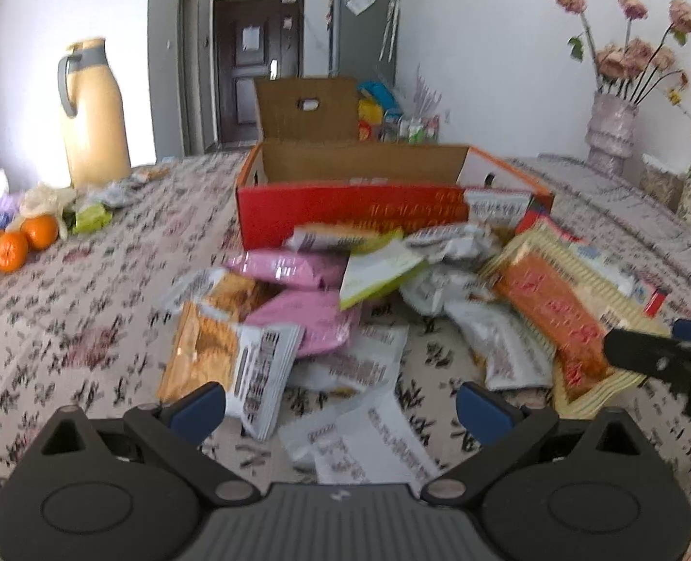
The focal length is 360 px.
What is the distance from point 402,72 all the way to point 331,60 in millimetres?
631

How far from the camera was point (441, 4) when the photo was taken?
1683 mm

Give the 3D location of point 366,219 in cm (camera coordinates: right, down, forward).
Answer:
(1.9, -5.5, 32.6)

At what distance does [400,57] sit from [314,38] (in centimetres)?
201.3

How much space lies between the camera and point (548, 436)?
7.4 centimetres

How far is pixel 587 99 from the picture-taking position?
83.3 centimetres

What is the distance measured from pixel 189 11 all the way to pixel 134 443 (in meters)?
4.46

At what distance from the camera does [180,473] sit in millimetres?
59

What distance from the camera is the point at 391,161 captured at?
0.52 meters

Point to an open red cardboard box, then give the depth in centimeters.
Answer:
(349,210), 31.9 centimeters

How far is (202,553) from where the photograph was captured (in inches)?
1.51

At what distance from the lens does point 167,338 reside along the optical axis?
23.3cm

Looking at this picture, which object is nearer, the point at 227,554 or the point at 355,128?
the point at 227,554

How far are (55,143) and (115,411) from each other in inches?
128.18

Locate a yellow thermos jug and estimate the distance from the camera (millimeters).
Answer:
[92, 117], 503 millimeters

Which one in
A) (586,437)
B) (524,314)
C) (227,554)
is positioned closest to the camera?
(227,554)

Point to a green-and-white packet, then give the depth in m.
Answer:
[378,272], 0.215 m

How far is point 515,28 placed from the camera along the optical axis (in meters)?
1.10

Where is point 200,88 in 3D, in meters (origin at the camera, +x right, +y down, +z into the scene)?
(-1.619, -2.172, 3.432)

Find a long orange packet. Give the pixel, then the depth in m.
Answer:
(557, 311), 0.219 m

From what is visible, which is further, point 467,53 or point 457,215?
point 467,53
